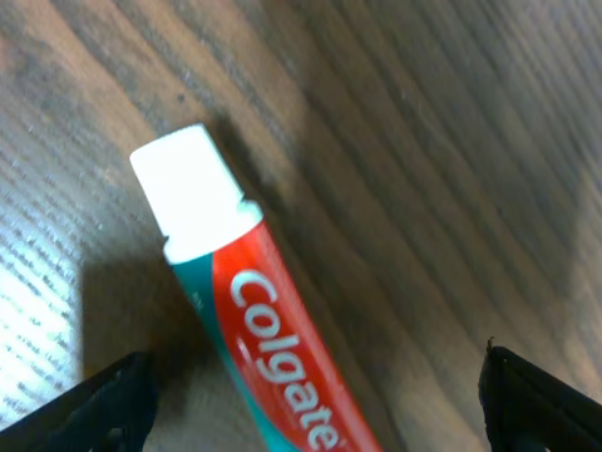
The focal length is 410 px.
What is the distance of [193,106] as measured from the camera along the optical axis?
0.315 ft

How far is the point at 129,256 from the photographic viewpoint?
0.313 feet

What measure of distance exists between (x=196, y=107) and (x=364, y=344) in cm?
7.6

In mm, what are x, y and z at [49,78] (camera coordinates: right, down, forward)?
(-54, -32, 88)

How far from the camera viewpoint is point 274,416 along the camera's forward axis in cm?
8.9

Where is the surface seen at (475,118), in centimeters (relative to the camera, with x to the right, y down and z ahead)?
(5.0, -3.1, 11.6)

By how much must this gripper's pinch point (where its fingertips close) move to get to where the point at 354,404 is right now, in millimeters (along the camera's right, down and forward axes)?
(12, 10, 3)

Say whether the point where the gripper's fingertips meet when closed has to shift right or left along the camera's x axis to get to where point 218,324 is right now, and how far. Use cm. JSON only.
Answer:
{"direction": "left", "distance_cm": 1.8}

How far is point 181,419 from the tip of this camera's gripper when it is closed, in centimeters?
3.5

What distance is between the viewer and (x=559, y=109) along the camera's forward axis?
0.406 ft

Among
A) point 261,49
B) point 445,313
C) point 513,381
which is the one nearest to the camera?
point 513,381

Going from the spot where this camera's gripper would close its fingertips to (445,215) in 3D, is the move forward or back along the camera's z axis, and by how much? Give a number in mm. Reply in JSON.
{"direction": "forward", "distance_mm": 21}

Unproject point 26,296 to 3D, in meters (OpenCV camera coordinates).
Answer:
(-0.061, 0.016, 0.090)

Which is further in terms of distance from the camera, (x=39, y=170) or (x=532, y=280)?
(x=532, y=280)

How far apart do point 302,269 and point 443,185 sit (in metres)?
0.047

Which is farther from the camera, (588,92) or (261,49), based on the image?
(588,92)

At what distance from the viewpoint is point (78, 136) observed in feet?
0.297

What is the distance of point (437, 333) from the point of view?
119 millimetres

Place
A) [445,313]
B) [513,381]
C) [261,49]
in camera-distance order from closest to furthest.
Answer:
[513,381], [261,49], [445,313]

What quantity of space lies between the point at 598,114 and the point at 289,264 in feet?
0.364

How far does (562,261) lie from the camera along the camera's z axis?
12.9 cm

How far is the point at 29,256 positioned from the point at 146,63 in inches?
1.97

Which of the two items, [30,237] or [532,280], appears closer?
[30,237]

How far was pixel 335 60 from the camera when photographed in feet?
0.341

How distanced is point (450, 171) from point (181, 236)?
0.077 m

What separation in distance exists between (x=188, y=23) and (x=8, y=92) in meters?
0.041

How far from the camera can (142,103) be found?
9.3 centimetres
